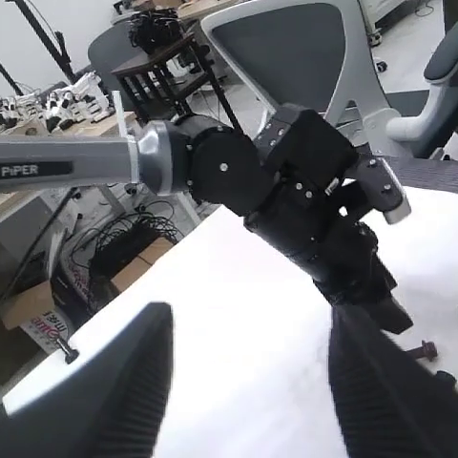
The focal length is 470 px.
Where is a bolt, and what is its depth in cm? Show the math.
Position in the image: (428, 352)
Edges: (413, 349), (437, 352)
Apparent size = √((437 - 413)² + (352 - 349)²) = 24 px
Actual size ≈ 2.3 cm
Distance = focal length · actual size / apparent size = 470 · 2.3 / 24 = 45.0 cm
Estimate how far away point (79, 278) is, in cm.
210.2
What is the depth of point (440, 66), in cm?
116.4
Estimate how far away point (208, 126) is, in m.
0.366
